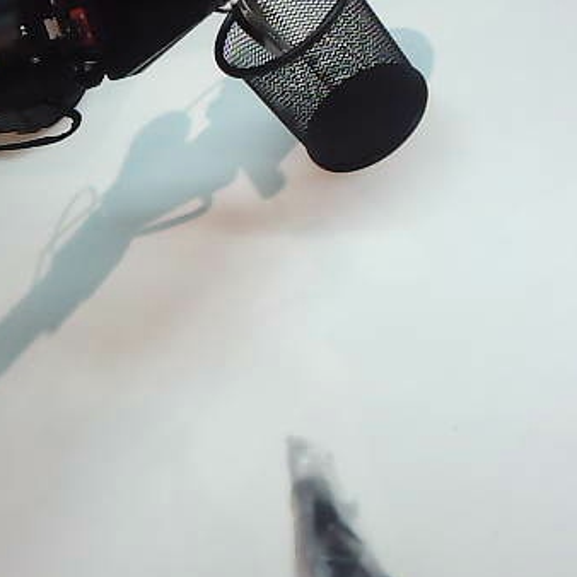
Prompt: How far do I need to slide sideways to line up with the black basket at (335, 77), in mm?
Response: Right by 88 millimeters.

Prompt: Give the along-axis distance from the fingertip plane to the black basket. [mm]
Response: 338 millimeters.

